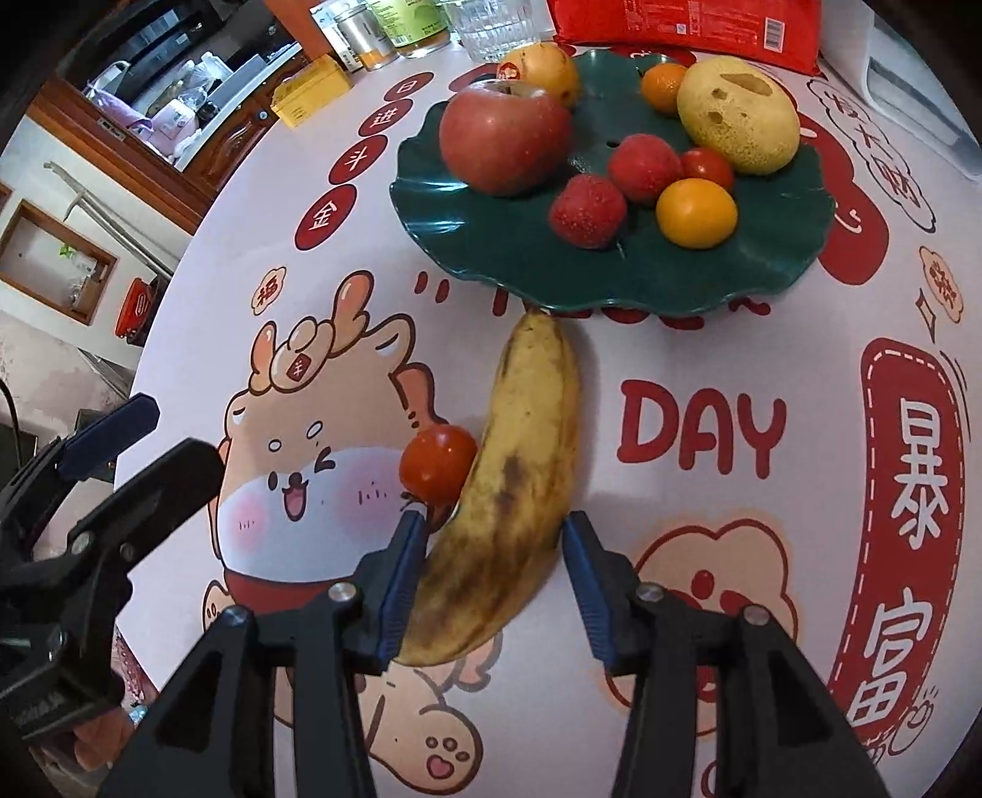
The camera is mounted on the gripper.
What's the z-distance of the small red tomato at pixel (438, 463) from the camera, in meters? That's 0.128 meters.
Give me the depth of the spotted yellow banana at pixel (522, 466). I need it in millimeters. Depth: 109 millimeters.
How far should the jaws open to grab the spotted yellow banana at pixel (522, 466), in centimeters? It's about 3.3 centimeters across.
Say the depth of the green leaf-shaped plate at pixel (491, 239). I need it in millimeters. The camera is 157 millimeters from the green leaf-shaped plate at pixel (491, 239).
